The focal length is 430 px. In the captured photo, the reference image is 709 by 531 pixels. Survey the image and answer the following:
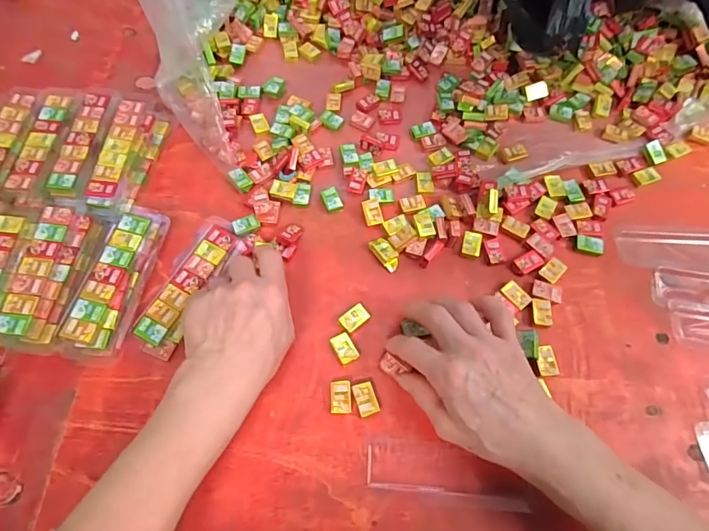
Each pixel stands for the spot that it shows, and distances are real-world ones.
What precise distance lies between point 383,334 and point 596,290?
0.682 feet

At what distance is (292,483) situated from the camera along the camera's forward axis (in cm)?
33.0

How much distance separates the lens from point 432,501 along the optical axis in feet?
1.077

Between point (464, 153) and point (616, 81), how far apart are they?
0.711 feet

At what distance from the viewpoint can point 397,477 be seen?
33.5cm

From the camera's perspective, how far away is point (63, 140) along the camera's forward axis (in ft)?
1.368

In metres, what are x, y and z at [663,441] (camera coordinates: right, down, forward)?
(0.252, 0.144, 0.360)

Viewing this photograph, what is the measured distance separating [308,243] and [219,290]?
12.4cm

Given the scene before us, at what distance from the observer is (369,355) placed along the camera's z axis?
14.82 inches

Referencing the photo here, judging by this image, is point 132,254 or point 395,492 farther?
point 132,254

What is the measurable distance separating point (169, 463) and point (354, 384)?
0.506ft

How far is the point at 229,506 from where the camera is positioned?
320mm

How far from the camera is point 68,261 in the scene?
0.372 m

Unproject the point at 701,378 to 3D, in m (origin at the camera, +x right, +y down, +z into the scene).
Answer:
(0.300, 0.098, 0.383)

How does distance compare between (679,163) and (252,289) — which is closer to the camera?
(252,289)

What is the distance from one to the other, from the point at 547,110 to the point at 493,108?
6.9cm

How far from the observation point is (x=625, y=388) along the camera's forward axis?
14.84 inches

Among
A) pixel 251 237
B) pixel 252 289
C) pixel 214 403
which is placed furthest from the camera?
pixel 251 237

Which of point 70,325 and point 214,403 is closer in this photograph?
point 214,403

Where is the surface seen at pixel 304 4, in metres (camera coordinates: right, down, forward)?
(-0.064, -0.329, 0.536)

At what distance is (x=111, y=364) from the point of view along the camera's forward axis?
35.7 cm

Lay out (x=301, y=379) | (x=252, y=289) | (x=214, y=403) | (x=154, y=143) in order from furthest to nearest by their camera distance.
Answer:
(x=154, y=143) > (x=301, y=379) > (x=252, y=289) > (x=214, y=403)

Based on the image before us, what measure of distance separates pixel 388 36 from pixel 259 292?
381 millimetres
